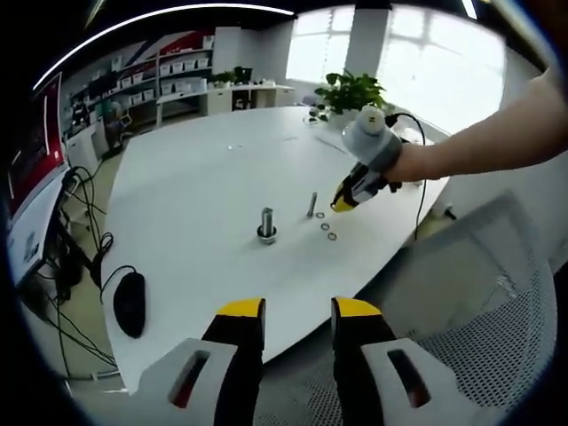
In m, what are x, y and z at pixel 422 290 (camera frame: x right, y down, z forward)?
(0.205, 0.121, 0.235)

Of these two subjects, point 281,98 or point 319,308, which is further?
point 281,98

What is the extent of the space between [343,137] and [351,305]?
0.749 ft

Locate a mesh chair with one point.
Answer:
[497,328]

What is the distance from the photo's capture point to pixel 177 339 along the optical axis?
0.182 metres

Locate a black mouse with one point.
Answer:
(130, 302)

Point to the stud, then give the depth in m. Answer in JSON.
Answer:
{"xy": [266, 222], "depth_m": 0.303}

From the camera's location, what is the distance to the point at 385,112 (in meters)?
1.037

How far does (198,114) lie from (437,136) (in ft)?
16.124

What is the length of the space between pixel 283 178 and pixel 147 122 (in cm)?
537.2

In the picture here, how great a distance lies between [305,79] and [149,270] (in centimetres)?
416.0

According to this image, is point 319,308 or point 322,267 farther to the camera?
point 322,267

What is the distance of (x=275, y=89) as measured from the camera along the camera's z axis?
285.2 cm

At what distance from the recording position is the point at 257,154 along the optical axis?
1.917 ft

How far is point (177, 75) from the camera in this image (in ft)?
10.441

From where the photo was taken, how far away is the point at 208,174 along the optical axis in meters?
0.474

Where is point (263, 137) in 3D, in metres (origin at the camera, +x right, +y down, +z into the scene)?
(-0.134, -0.322, 0.713)

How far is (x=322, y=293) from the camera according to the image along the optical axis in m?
0.275

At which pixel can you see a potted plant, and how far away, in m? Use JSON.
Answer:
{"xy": [353, 93], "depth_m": 0.816}

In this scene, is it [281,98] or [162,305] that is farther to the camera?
[281,98]

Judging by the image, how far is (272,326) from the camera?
228 millimetres
